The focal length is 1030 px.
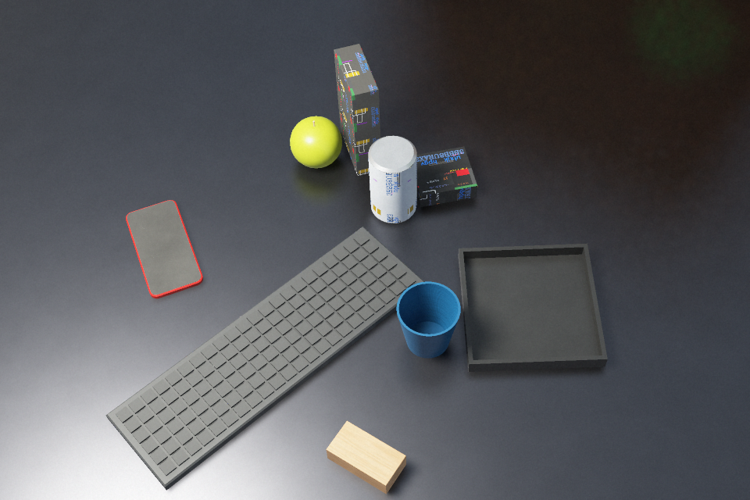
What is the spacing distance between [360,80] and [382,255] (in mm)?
242

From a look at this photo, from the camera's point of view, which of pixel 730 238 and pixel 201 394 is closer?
pixel 201 394

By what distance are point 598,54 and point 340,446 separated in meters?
0.795

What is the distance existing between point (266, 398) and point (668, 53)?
86.4 cm

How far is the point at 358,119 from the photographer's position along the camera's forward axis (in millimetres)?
1433

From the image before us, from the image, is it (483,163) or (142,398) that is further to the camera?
(483,163)

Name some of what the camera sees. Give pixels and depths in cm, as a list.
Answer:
- cup (428, 317): 137.5 cm
- phone (164, 249): 145.6 cm

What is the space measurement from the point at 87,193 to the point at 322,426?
0.524 meters

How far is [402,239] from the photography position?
1464mm

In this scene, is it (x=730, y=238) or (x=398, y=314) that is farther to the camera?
(x=730, y=238)

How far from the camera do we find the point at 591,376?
1332 millimetres

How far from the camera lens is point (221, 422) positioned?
1.295 metres

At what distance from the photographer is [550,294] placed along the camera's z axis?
1.401 meters

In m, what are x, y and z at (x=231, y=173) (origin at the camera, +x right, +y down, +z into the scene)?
(-0.214, -0.114, 1.542)

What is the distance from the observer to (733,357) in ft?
4.401

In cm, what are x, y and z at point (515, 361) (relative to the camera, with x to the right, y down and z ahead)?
(18.0, 14.3, 132.4)

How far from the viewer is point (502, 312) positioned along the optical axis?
1387 mm

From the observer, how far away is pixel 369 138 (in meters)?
1.472
